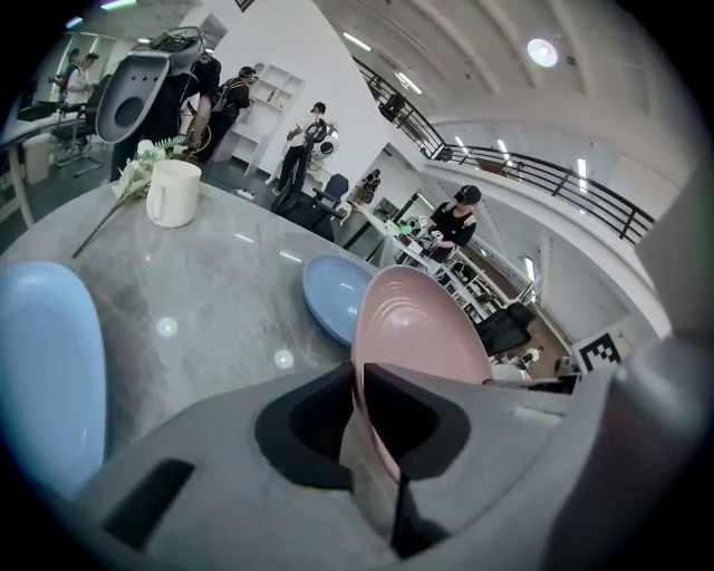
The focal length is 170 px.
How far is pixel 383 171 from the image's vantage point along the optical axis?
5.19m

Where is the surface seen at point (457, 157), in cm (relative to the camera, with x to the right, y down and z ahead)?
(296.1, -357.7, 387.3)

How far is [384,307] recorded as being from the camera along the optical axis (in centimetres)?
15.7

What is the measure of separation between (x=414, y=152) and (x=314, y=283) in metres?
5.73

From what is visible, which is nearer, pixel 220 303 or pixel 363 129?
pixel 220 303

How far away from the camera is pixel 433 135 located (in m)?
4.12

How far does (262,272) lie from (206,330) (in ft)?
0.45

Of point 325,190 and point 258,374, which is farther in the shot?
point 325,190

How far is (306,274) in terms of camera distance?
29.6 centimetres

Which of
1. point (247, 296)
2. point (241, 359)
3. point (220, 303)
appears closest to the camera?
point (241, 359)

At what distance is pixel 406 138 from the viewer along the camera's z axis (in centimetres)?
390.1

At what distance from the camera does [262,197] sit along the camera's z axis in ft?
6.91

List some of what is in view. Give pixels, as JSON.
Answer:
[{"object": "cream mug", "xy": [172, 191]}]

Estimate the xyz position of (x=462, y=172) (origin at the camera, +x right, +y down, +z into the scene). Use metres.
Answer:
(2.432, -2.475, 3.133)

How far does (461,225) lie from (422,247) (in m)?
0.42

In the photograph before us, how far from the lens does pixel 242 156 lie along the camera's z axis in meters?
2.43

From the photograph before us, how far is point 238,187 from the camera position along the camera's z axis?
1.87m

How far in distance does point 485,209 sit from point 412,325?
5045 millimetres
